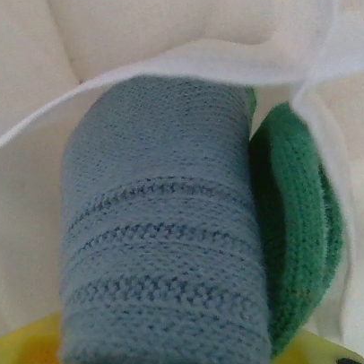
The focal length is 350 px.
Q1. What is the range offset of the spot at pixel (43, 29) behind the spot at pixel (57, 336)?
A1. The spot at pixel (43, 29) is more remote from the camera than the spot at pixel (57, 336) by 7.9 centimetres.

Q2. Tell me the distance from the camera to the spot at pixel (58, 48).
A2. From the lens, the spot at pixel (58, 48) is about 15.2 centimetres away.

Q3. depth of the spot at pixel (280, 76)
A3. The range from the camera to the spot at pixel (280, 76) is 14.6 centimetres.

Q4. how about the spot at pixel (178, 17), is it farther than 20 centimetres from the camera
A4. No.

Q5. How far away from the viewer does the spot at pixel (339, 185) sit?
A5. Relative to the camera, the spot at pixel (339, 185) sits at a depth of 16.1 centimetres.

